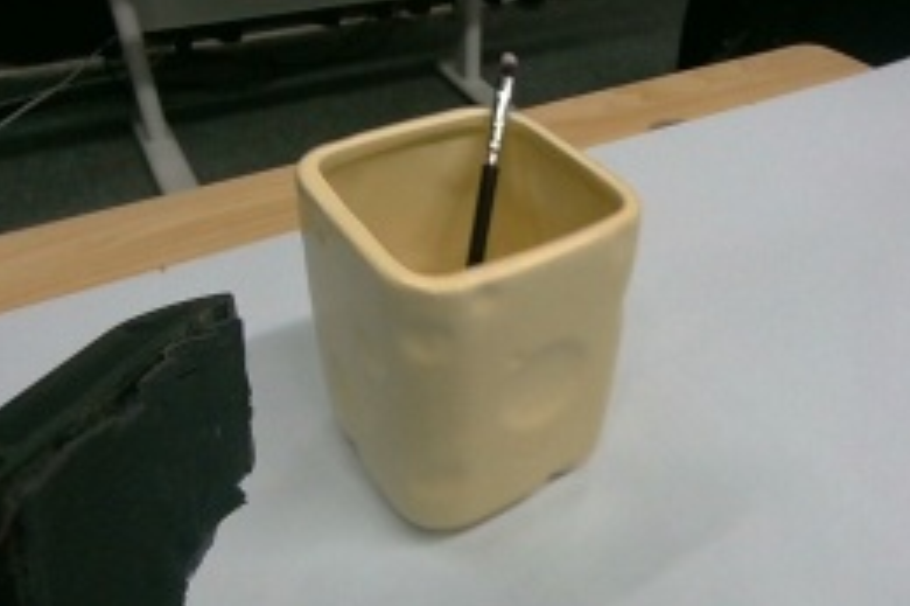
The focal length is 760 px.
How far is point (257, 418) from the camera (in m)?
0.292
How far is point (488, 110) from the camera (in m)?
0.260
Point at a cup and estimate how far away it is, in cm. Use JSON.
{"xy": [467, 348], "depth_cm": 19.9}
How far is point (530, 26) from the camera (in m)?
2.256
